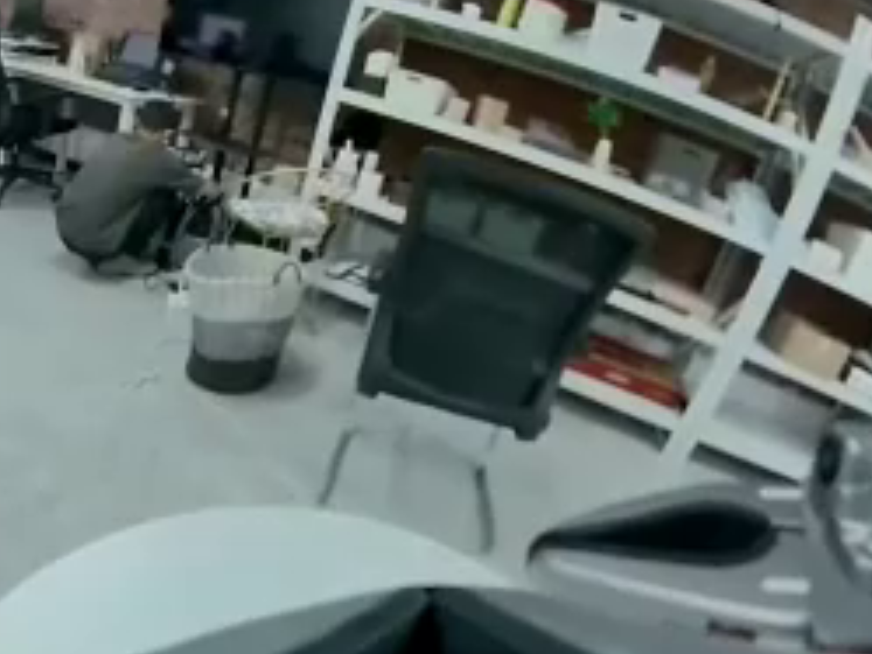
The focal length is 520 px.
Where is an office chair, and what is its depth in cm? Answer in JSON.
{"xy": [478, 320], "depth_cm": 111.1}
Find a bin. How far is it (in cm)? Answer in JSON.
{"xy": [232, 320], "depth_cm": 152.0}
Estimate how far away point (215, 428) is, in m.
1.463
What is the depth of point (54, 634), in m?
0.281
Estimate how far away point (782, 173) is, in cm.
204.6
